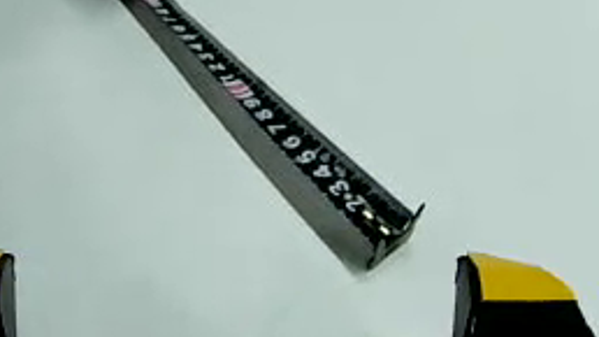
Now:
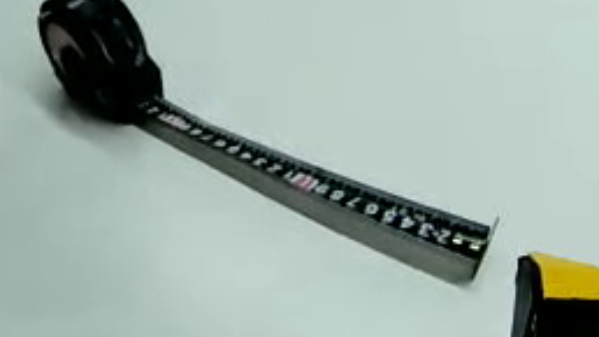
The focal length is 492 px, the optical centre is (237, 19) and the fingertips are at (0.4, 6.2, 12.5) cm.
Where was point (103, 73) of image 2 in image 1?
out of view
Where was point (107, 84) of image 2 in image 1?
out of view
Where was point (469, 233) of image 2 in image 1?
[385, 211]
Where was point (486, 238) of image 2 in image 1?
[404, 224]
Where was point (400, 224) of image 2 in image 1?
[314, 170]
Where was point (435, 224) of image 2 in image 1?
[352, 185]
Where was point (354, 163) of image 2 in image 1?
[302, 91]
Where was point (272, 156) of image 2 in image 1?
[221, 55]
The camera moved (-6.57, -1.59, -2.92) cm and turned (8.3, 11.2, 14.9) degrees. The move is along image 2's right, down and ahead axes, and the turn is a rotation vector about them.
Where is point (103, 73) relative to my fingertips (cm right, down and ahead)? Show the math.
Same point in image 1: out of view, so can't triangulate
Depth by eye ≈ 30.9 cm
Right of the camera ≈ -8.7 cm
Down from the camera ≈ 3.5 cm
From the fingertips = (right, down, depth) − fingertips = (-8.7, 3.5, 30.9) − (0.4, 6.2, 12.5) = (-9.1, -2.7, 18.4) cm
Between the fingers? no
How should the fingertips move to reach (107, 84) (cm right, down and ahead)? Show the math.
Same point in image 1: out of view, so can't triangulate
Depth by eye ≈ 31.2 cm
Right of the camera ≈ -8.5 cm
Down from the camera ≈ 4.3 cm
From the fingertips = (right, down, depth) − fingertips = (-8.5, 4.3, 31.2) − (0.4, 6.2, 12.5) = (-8.9, -1.9, 18.7) cm
Between the fingers? no
